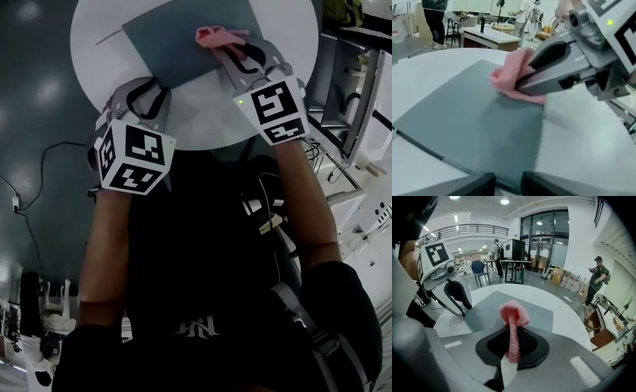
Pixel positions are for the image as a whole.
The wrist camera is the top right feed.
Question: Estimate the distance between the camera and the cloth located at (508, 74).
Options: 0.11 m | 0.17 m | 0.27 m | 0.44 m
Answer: 0.17 m

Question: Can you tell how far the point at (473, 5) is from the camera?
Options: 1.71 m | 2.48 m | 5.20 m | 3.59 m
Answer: 3.59 m

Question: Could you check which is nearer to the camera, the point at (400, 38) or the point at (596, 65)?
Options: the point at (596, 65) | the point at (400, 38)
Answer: the point at (596, 65)

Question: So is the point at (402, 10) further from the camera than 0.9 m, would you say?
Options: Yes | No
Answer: Yes

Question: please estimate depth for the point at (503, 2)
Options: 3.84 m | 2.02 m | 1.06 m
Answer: 3.84 m

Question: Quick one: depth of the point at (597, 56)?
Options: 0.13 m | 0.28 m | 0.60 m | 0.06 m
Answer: 0.13 m

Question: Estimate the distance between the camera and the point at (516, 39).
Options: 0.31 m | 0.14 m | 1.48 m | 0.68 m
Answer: 1.48 m

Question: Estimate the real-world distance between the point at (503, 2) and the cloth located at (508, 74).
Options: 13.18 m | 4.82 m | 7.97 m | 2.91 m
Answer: 4.82 m

